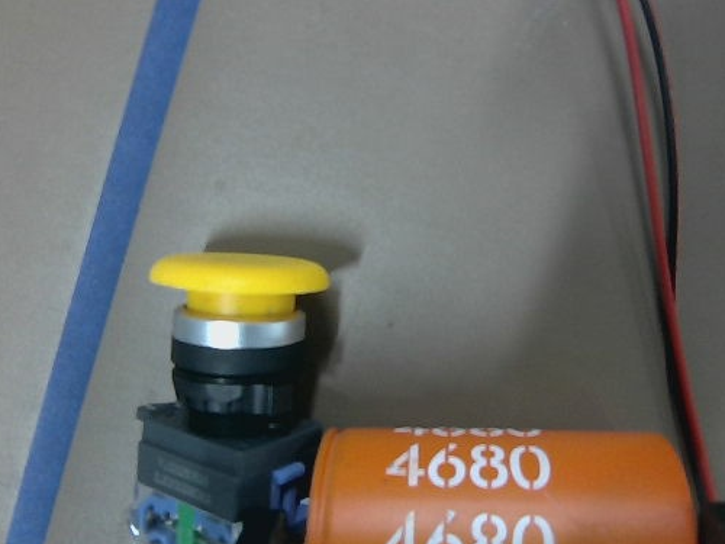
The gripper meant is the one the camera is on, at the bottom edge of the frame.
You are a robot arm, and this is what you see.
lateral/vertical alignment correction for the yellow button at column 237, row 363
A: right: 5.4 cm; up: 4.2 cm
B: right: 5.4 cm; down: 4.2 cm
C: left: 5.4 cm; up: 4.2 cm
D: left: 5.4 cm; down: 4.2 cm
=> C
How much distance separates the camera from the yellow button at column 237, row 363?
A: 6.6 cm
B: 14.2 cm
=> B
